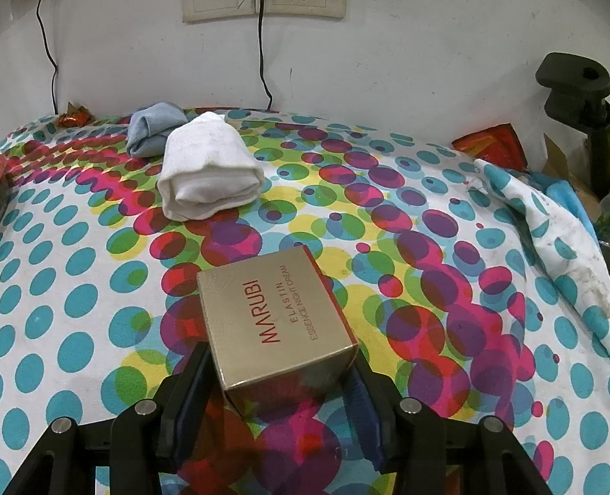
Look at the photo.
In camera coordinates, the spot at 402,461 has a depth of 57mm.
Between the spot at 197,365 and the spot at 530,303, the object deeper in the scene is the spot at 530,303.
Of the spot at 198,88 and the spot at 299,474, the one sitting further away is the spot at 198,88.
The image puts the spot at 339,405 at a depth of 110mm.
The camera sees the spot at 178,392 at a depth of 75mm.
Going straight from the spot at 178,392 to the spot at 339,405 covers 66mm.
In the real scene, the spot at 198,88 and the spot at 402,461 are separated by 376mm, point to point.
